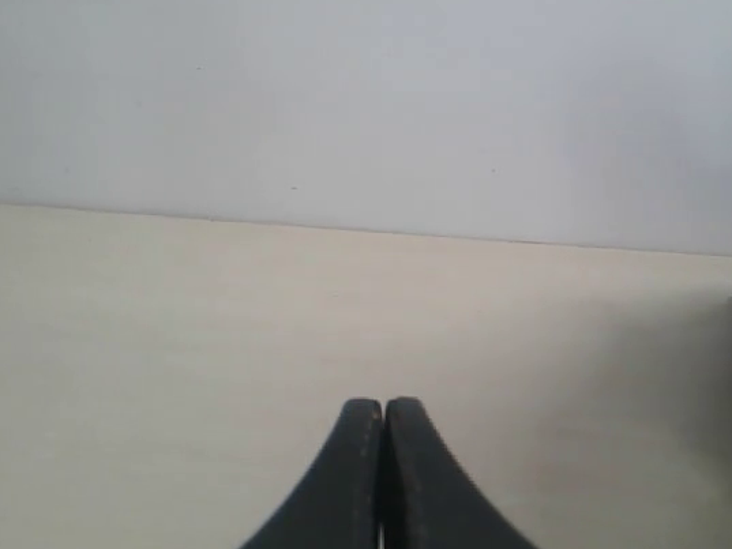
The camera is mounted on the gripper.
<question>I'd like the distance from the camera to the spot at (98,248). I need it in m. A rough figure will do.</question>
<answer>0.68 m</answer>
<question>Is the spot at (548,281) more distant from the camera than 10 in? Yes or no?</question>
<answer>yes</answer>
